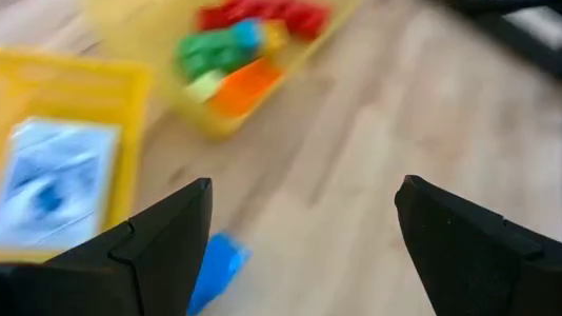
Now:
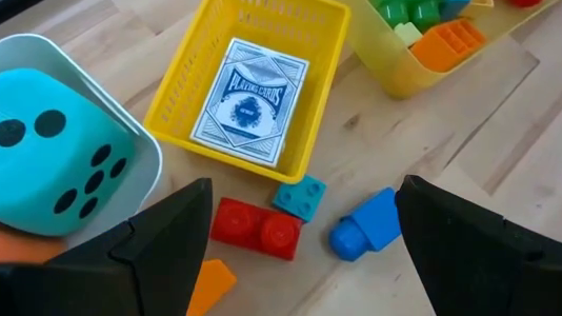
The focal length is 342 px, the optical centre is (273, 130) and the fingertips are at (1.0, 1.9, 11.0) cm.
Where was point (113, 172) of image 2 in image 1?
out of view
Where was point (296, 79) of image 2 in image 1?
[106, 148]
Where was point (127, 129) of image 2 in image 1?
out of view
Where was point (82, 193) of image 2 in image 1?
out of view
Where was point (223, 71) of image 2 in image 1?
[10, 163]
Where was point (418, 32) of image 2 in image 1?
[221, 79]
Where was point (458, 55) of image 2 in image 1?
[251, 96]
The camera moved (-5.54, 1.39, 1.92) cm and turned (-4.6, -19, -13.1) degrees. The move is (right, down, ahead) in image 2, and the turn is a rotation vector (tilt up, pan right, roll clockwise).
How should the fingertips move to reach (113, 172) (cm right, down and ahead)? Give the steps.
Match in image 1: out of view, so can't triangulate
Depth by eye ≈ 23.9 cm
Right of the camera = (x − centre x) × depth / focal length = (113 − 273) × 23.9 / 342 = -11.2 cm
Down from the camera = (y − centre y) × depth / focal length = (172 − 130) × 23.9 / 342 = 2.9 cm
From the fingertips = (right, down, depth) − fingertips = (-11.2, 2.9, 23.9) − (1.0, 1.9, 11.0) = (-12.2, 1.0, 12.9) cm
Would closing now pinch that exact spot? no
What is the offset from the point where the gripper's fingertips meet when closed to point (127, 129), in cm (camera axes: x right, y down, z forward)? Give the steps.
Match in image 1: out of view, so can't triangulate
Depth by eye ≈ 22.8 cm
Right of the camera = (x − centre x) × depth / focal length = (127 − 273) × 22.8 / 342 = -9.7 cm
Down from the camera = (y − centre y) × depth / focal length = (129 − 130) × 22.8 / 342 = -0.1 cm
From the fingertips = (right, down, depth) − fingertips = (-9.7, -0.1, 22.8) − (1.0, 1.9, 11.0) = (-10.7, -2.0, 11.8) cm
Would closing now pinch that exact spot? no
